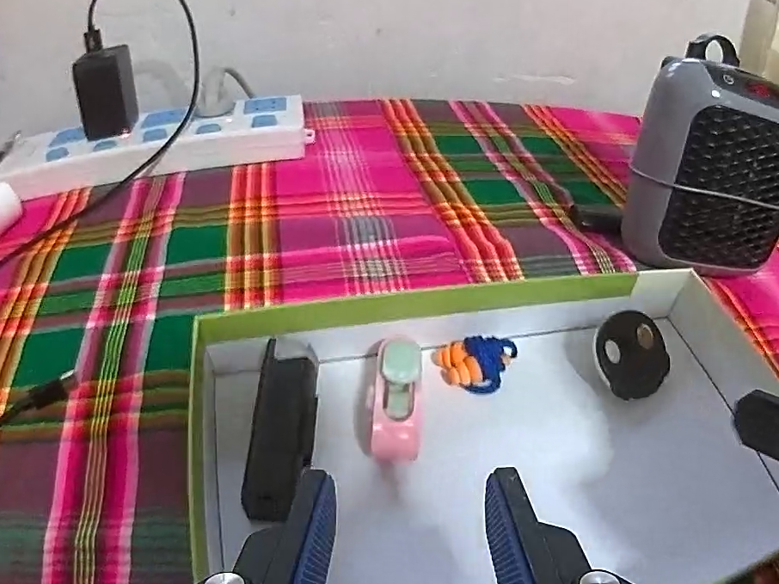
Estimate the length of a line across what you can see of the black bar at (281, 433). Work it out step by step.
True span ≈ 2.2 cm
Opposite edges: (251, 429), (314, 438)
Span in pixels = √((314 − 251)² + (438 − 429)²) = 64 px
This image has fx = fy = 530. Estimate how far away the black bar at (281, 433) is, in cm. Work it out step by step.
Distance = focal length × true span / span in pixels = 530 × 2.2 / 64 = 18.2 cm
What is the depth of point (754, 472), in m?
0.202
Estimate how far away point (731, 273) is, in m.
0.293
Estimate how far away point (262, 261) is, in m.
0.274
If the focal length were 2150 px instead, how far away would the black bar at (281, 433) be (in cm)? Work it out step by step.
Distance = focal length × true span / span in pixels = 2150 × 2.2 / 64 = 73.9 cm
